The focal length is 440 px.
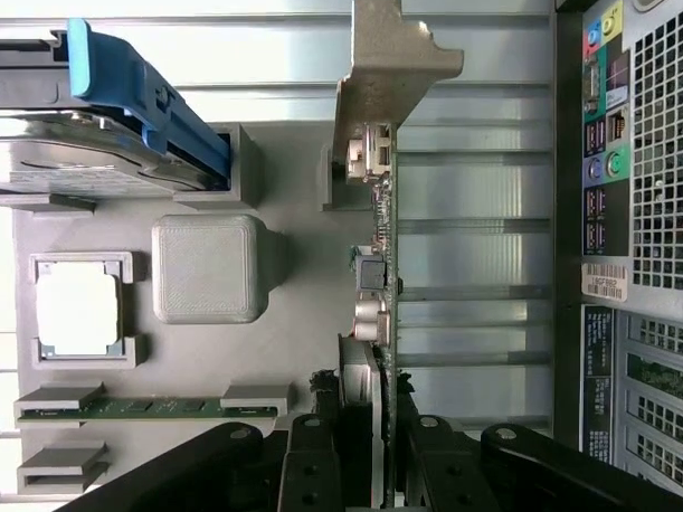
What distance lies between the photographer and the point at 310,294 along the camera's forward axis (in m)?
0.254

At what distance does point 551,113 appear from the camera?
0.816ft

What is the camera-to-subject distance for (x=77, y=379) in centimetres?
24.8

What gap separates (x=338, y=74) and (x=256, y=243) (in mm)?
175

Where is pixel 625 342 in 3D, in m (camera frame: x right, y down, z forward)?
(0.155, 0.047, 0.240)

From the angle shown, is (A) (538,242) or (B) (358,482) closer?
(B) (358,482)

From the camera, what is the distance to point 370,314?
145mm

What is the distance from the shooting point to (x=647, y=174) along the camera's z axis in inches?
7.64

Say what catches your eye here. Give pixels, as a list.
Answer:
- gpu (381, 210)

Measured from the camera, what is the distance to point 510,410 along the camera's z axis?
263 millimetres

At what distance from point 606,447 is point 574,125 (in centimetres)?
18.2

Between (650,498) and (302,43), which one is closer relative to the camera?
(650,498)

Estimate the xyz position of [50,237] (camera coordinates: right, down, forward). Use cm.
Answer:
(-16.7, -1.1, 24.9)

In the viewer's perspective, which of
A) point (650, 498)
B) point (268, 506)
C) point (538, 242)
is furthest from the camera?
point (538, 242)

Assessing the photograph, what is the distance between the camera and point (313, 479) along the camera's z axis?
0.082m

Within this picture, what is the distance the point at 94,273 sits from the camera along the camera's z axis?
0.775 feet

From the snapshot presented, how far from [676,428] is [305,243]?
20.4 cm

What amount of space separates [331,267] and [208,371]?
0.094m
